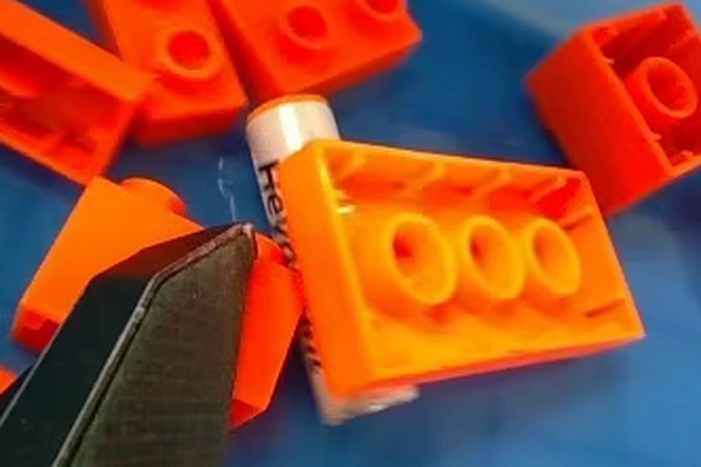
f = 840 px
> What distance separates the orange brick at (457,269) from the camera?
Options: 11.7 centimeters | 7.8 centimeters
11.7 centimeters
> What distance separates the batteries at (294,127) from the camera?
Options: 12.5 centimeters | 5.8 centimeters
12.5 centimeters
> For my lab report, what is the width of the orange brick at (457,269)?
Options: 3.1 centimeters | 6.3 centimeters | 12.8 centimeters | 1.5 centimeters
3.1 centimeters
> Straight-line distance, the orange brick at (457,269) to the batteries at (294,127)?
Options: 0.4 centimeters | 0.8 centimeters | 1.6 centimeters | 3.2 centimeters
3.2 centimeters
